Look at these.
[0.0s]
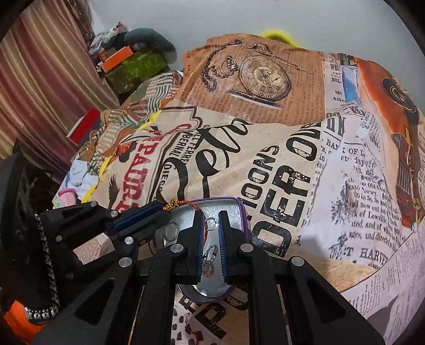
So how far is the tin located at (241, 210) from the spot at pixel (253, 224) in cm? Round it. 3
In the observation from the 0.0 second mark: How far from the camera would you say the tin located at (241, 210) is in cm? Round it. 14
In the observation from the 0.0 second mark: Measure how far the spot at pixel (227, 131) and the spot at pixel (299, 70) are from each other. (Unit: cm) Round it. 31
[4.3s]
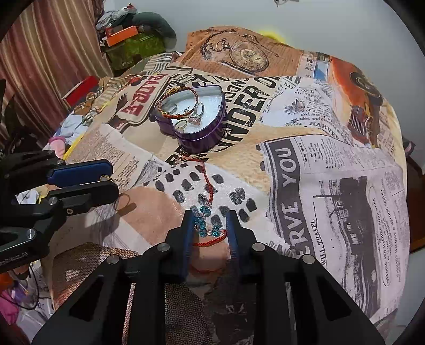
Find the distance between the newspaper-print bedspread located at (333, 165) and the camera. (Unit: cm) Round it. 14
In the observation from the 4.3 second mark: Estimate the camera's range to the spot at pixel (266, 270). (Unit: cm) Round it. 6
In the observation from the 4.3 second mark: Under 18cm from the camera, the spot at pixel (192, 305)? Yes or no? yes
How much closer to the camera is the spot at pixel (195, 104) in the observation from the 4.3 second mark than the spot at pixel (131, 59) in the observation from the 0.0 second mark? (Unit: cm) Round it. 79
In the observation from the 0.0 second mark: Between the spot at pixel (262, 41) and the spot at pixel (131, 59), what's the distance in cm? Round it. 116
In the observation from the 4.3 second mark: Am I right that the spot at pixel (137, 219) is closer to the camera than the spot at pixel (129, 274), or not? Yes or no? no
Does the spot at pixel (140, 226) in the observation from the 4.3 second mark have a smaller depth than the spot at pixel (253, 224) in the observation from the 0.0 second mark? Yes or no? yes
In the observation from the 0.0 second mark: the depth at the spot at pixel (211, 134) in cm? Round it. 26
